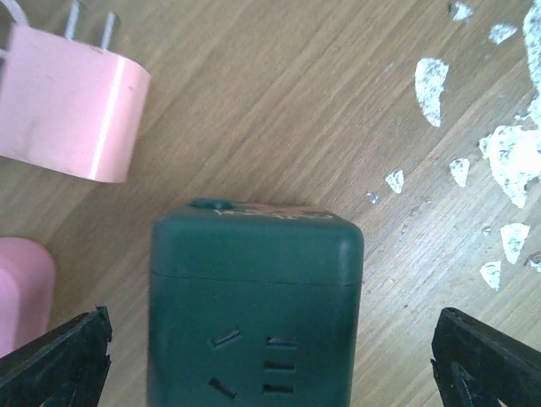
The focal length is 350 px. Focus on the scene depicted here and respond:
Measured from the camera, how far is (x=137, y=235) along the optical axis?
5.57 inches

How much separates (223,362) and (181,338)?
0.012m

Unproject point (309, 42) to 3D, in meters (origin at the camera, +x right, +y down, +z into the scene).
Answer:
(0.016, -0.064, 0.138)

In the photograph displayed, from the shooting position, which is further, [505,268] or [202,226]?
[505,268]

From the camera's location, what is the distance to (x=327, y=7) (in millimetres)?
137

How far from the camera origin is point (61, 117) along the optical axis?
11.1 centimetres

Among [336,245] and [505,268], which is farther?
[505,268]

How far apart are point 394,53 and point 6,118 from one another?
141 mm

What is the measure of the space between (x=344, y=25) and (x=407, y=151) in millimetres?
56

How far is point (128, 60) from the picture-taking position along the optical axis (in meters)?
0.113

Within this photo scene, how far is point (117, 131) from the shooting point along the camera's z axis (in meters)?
0.117

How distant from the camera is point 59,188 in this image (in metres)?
0.139

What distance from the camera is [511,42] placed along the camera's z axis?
0.141 meters

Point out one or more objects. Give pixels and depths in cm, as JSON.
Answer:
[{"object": "pink plug", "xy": [69, 107], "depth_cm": 11.0}, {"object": "dark green cube socket", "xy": [255, 320], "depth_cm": 8.7}]

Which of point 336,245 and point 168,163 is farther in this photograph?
point 168,163

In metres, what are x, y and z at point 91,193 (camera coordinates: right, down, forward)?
(-0.072, -0.004, 0.139)

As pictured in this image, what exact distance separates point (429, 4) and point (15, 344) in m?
0.197

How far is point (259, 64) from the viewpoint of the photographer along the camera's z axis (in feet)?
0.452
